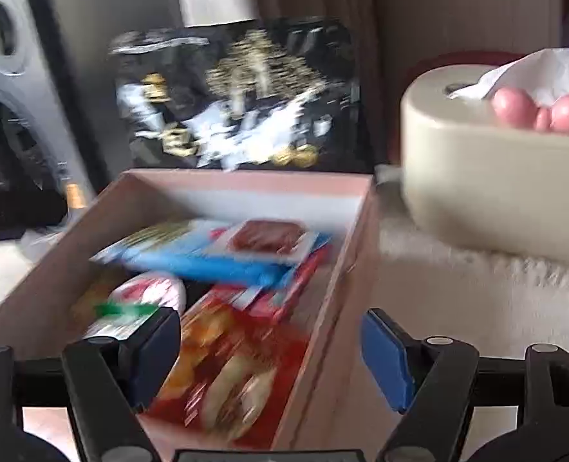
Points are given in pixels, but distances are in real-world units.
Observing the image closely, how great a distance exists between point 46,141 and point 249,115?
0.64 meters

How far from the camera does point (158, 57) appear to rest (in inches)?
14.98

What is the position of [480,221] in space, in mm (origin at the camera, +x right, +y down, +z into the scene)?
(130, -5, 300)

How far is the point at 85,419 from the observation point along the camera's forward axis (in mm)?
64

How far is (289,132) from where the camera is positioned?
0.36 metres

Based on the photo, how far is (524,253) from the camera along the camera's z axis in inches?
11.62

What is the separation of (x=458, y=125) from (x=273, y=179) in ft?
0.41

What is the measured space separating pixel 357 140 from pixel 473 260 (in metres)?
0.12

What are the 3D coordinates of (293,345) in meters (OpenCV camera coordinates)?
(0.004, 0.051, 0.212)

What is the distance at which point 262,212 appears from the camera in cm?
33.3

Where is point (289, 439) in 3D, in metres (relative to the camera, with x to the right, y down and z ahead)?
(0.003, 0.081, 0.174)

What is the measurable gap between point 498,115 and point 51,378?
26.7 cm

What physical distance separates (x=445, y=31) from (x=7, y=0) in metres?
0.72

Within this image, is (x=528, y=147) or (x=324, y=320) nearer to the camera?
(x=324, y=320)

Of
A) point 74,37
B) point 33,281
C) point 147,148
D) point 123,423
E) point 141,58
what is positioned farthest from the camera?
point 74,37

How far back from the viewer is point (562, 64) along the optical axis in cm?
28.0

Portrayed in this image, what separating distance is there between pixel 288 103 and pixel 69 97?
0.55 meters

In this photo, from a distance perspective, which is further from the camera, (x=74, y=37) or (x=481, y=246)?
(x=74, y=37)

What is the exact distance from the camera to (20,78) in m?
0.75

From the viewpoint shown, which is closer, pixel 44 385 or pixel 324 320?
pixel 44 385

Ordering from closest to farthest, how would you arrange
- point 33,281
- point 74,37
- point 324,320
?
point 324,320 → point 33,281 → point 74,37

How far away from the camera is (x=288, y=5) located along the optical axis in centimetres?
47.7

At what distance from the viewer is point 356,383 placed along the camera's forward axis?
253mm
